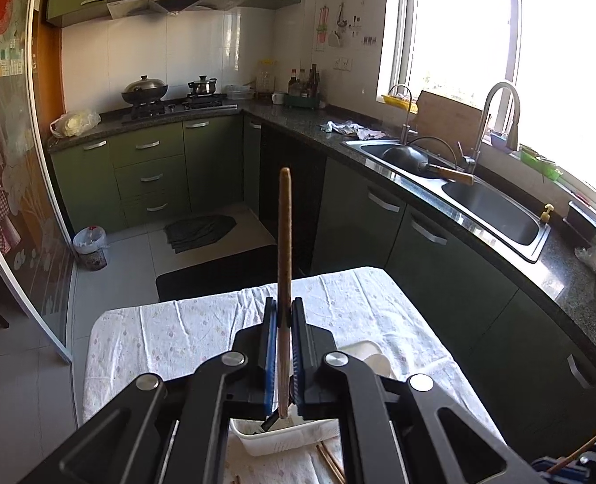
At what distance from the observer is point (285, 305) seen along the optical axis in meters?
0.116

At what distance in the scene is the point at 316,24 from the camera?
1.471 meters

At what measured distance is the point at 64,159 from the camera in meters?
1.102

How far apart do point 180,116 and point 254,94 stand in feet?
2.697

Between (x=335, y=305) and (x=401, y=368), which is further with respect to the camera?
(x=335, y=305)

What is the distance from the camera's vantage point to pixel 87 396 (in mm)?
263

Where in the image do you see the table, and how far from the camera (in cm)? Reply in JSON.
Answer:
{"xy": [178, 331], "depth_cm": 39.8}

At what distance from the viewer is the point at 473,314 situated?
0.610m

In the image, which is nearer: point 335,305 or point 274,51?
point 335,305

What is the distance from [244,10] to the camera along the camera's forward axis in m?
1.576

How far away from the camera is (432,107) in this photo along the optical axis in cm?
107.8

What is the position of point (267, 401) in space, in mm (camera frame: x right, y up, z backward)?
(-8, -46, -68)

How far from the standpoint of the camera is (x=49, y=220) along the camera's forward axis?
1049mm

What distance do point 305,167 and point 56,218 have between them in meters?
1.494

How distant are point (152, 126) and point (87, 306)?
1116 millimetres

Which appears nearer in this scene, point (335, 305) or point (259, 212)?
point (335, 305)

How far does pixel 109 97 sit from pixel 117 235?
105.3 centimetres

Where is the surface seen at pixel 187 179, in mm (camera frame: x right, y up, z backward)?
(-728, 414, -1674)
